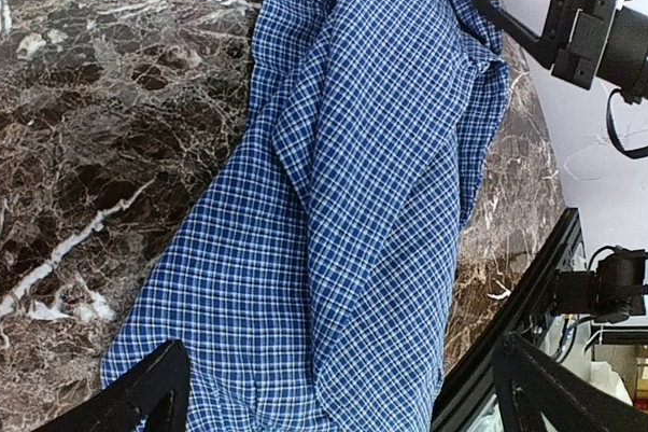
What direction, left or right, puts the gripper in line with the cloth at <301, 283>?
Left.

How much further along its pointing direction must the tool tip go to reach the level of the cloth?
8.5 cm.

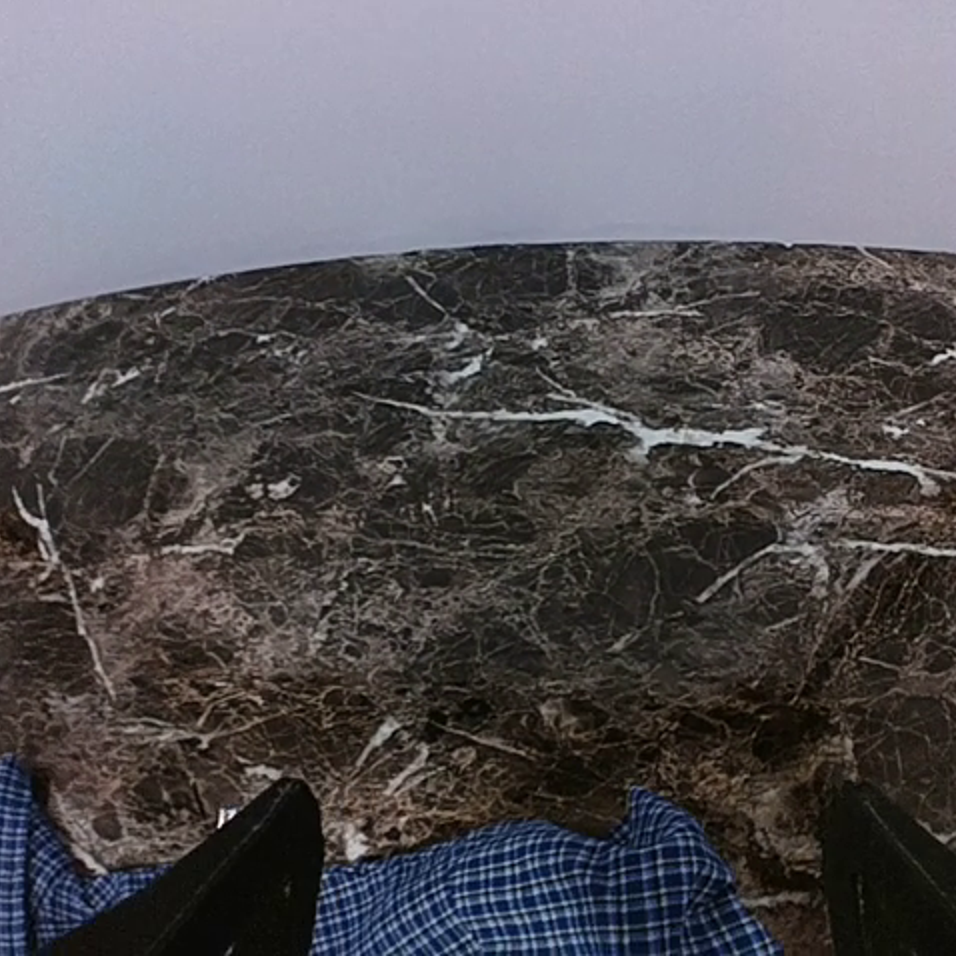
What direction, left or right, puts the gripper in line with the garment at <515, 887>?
Left.

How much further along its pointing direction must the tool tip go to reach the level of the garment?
3.4 cm.

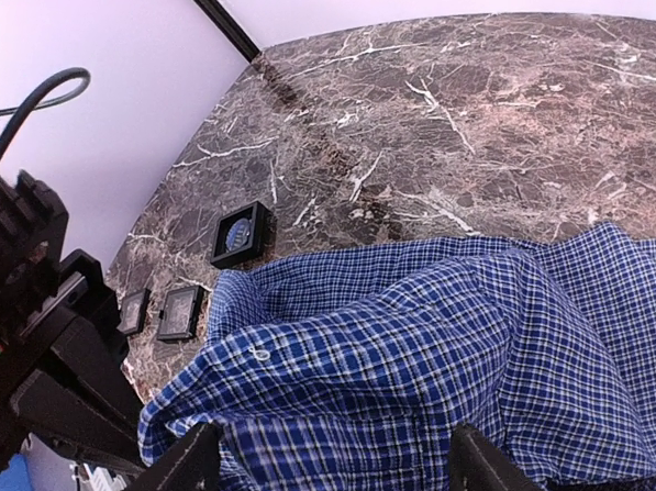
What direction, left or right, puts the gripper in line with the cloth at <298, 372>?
Left.

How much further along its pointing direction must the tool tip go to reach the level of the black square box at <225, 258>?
32.1 cm.

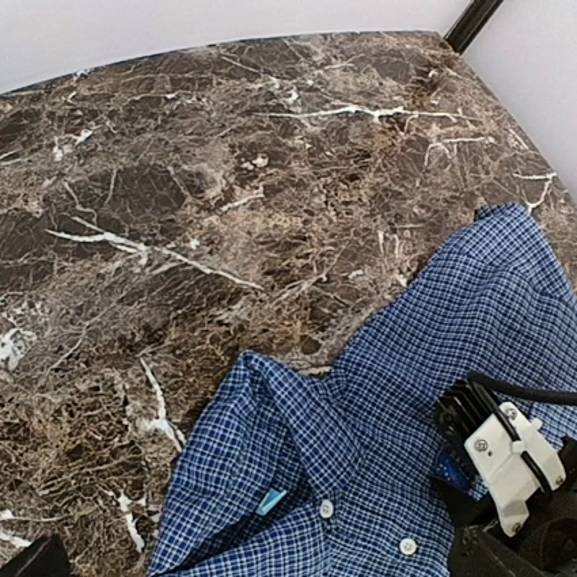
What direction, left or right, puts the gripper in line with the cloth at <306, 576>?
Right.

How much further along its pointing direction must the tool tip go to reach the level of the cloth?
11.8 cm.

